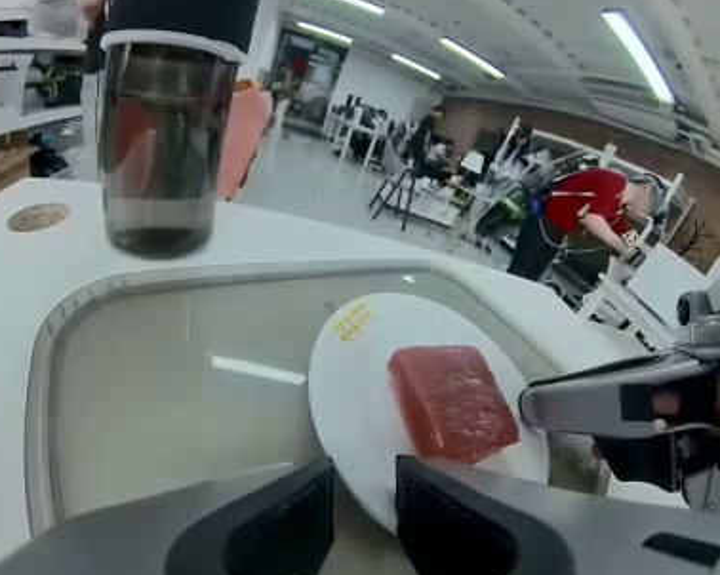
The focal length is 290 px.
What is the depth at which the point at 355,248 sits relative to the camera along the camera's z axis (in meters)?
0.300

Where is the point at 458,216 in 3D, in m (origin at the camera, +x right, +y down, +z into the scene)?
(1.250, -0.930, 3.558)

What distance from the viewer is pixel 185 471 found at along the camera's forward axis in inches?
3.41

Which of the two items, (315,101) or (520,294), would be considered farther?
(315,101)

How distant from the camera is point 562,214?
1.424m

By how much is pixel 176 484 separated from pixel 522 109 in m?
5.951

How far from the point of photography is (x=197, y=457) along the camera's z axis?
0.092 m

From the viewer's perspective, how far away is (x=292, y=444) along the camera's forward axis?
112 millimetres

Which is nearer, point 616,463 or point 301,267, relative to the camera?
point 616,463

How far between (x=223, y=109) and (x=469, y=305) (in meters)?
0.270

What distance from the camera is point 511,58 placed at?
3475 millimetres

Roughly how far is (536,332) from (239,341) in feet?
1.018

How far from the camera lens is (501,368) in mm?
170

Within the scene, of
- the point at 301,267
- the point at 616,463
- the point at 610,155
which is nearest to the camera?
the point at 616,463

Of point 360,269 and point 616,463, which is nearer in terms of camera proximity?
point 616,463

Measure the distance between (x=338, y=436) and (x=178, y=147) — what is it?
0.183 meters

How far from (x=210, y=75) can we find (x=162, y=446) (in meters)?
0.190

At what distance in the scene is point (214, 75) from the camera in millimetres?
139

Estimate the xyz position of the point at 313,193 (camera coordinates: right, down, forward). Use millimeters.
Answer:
(-502, -1021, 3042)

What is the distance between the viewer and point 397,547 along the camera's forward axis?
8.8cm

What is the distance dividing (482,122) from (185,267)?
6029 millimetres

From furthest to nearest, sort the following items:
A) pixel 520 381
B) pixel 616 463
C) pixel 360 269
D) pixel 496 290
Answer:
pixel 496 290 > pixel 360 269 > pixel 520 381 > pixel 616 463

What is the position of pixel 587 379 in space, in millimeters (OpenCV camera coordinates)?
(126, 49, 129)
